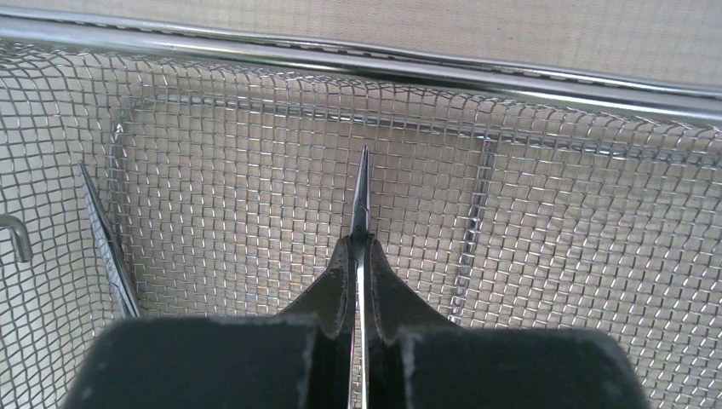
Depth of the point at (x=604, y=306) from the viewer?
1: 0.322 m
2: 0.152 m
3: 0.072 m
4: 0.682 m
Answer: 2
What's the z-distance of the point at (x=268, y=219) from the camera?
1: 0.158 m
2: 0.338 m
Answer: 1
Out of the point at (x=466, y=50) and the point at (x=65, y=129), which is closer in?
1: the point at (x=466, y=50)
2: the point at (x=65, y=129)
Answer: 1
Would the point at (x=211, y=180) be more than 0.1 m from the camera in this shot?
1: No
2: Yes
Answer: 2
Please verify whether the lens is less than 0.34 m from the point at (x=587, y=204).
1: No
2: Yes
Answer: 2
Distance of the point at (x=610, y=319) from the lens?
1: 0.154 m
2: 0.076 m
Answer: 1
